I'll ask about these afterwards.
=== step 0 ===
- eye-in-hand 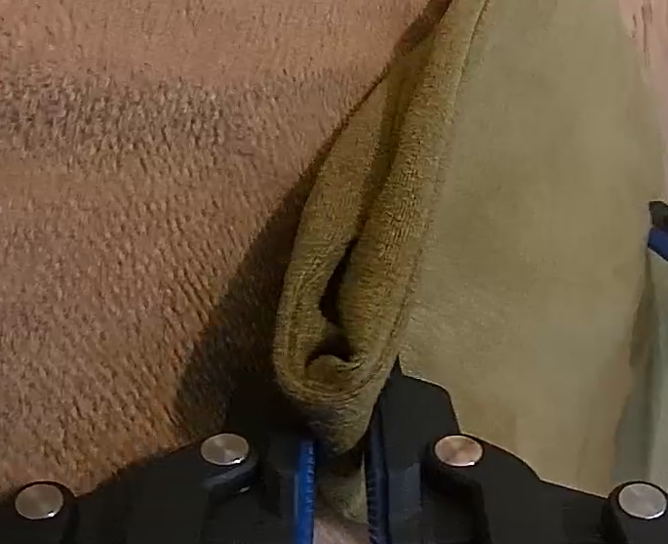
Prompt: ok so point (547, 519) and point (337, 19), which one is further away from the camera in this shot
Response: point (337, 19)

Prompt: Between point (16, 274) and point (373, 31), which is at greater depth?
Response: point (373, 31)

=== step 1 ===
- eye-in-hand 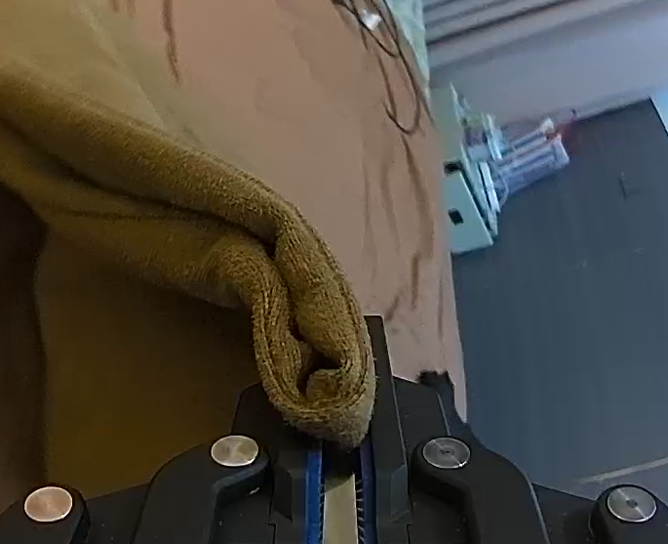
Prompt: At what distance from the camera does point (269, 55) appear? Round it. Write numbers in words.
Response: sixty-one centimetres

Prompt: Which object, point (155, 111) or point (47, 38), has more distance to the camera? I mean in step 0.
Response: point (155, 111)

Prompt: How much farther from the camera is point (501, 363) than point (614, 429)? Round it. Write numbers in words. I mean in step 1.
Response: twenty-six centimetres

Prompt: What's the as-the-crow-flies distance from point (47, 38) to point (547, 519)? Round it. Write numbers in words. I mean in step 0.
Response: ten centimetres

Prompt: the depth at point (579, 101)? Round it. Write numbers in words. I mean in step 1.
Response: two hundred two centimetres

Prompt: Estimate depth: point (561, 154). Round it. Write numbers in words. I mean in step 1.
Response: two hundred five centimetres

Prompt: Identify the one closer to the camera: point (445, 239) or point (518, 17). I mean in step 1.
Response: point (445, 239)

